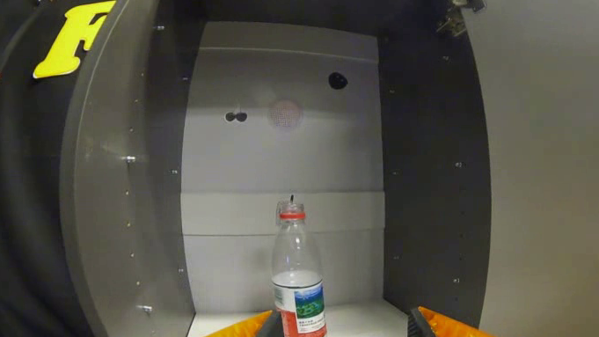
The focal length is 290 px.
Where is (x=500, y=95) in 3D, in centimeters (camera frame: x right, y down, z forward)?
(19.2, -8.5, 21.4)

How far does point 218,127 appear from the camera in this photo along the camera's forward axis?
18.60 inches

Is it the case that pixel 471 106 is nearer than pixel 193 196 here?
Yes

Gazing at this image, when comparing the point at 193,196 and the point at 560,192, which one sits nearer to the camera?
the point at 560,192

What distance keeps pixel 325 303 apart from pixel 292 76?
478 mm

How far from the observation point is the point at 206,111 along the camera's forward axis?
1.552 ft

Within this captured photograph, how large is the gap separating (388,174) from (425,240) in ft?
0.55

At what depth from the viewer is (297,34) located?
51.9cm

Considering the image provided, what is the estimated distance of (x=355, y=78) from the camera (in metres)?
0.53

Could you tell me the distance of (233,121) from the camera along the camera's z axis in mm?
478

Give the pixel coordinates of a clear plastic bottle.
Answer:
(298, 282)

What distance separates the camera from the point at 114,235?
19.8 centimetres

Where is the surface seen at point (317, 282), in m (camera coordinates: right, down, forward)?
(0.017, 0.150, 0.304)

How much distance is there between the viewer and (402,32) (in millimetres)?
426

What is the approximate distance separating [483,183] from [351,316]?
336mm

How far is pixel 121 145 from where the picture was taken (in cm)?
22.1

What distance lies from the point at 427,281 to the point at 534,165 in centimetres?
24.6

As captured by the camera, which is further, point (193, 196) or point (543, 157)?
point (193, 196)
